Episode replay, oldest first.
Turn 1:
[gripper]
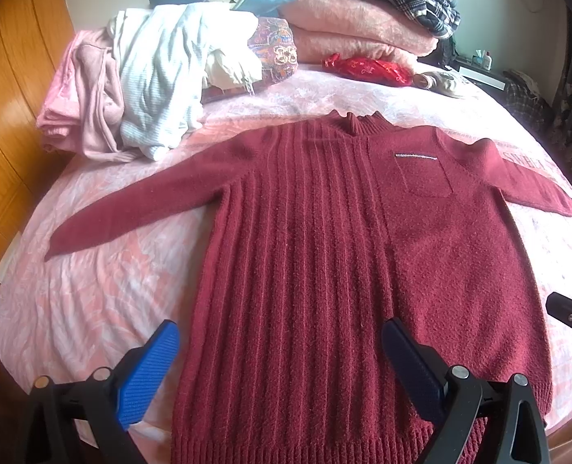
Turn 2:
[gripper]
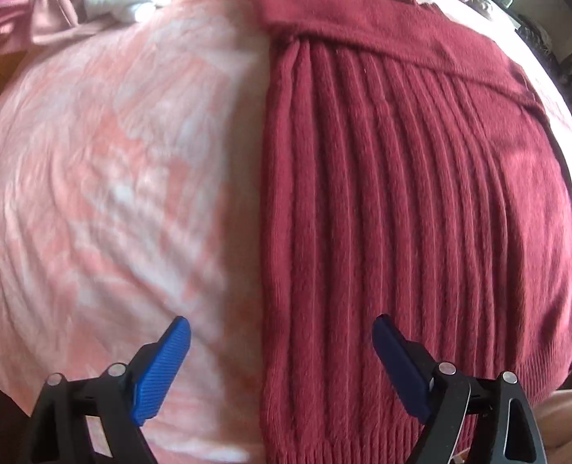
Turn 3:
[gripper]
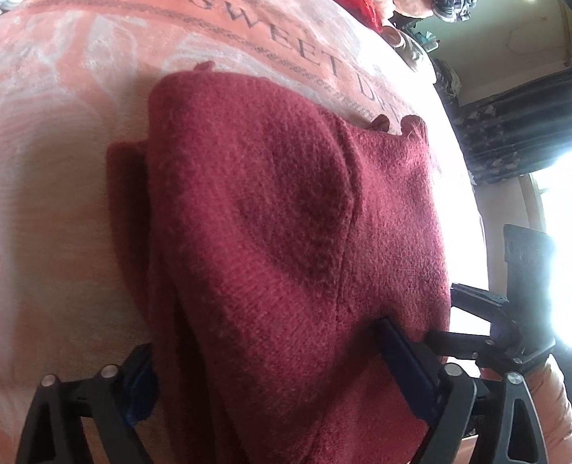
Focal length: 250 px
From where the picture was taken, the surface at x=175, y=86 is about 6.7 centimeters away.
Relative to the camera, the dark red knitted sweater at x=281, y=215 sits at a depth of 8.6 centimeters.
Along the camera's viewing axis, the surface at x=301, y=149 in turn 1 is 42.0 centimeters out.
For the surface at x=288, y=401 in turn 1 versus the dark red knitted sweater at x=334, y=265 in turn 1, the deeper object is the dark red knitted sweater at x=334, y=265 in turn 1.
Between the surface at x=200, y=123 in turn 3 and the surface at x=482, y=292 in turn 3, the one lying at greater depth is the surface at x=482, y=292 in turn 3.
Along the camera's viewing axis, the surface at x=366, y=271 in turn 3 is 10.3 centimeters out.
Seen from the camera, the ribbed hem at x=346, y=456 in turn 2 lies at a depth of 11.3 centimeters.
